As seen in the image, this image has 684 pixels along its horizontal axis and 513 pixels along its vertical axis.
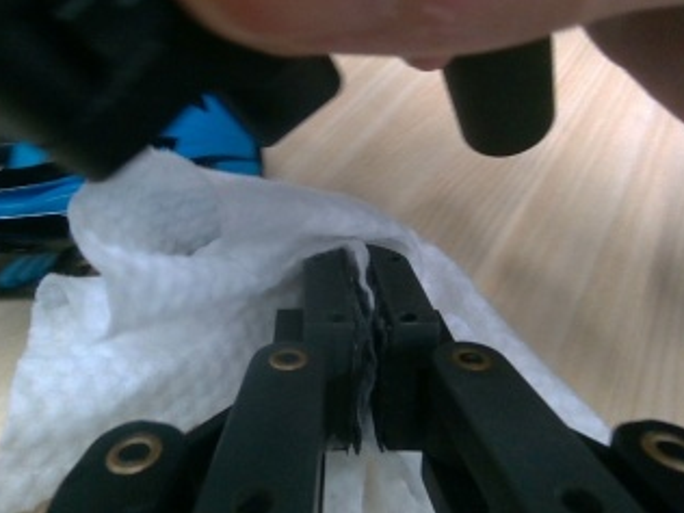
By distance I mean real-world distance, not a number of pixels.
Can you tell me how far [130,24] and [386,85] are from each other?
0.150m

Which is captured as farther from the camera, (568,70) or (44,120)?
(568,70)

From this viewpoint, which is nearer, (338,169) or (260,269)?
(260,269)

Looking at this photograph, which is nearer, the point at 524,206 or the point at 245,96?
the point at 245,96

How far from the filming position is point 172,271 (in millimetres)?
81

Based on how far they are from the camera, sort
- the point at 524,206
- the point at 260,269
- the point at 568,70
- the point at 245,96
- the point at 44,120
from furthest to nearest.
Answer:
the point at 568,70 > the point at 524,206 > the point at 260,269 > the point at 245,96 > the point at 44,120

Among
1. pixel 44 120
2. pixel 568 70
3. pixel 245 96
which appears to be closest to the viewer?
pixel 44 120

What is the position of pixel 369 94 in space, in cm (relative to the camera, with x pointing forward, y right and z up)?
(16.7, 0.9, 5.7)

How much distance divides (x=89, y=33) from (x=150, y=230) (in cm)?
5.1

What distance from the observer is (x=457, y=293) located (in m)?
0.111

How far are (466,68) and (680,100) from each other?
0.123 feet

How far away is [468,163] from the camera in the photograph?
0.165 m

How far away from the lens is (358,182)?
5.63 inches

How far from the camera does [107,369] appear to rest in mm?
79

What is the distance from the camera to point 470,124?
114mm

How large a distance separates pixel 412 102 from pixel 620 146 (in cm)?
9.5

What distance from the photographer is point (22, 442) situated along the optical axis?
73mm

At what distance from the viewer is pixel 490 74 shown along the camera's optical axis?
99 mm

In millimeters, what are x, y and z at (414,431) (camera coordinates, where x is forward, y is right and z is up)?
(72, 11, -27)

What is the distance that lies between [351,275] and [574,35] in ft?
0.739

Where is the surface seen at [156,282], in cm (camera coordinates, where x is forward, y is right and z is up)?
(8.0, -3.3, -0.5)

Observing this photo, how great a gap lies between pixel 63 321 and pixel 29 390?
13 millimetres

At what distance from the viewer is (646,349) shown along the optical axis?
0.479 ft
